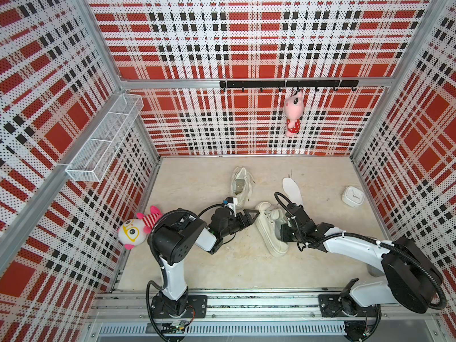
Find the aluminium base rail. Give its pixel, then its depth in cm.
(226, 316), 74.0 cm
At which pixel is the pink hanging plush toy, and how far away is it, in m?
(294, 105), 0.921 m
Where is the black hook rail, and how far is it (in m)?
(261, 84), 0.894 m
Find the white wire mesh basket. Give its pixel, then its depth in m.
(101, 145), 0.753 m
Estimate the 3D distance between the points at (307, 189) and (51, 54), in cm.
110.3
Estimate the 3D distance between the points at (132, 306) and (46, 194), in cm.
48.8
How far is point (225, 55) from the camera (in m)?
0.84
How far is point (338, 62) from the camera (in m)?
0.86
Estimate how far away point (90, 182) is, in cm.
76.0
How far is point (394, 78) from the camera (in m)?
0.89
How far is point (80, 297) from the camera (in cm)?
70.4
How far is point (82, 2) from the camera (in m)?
0.69
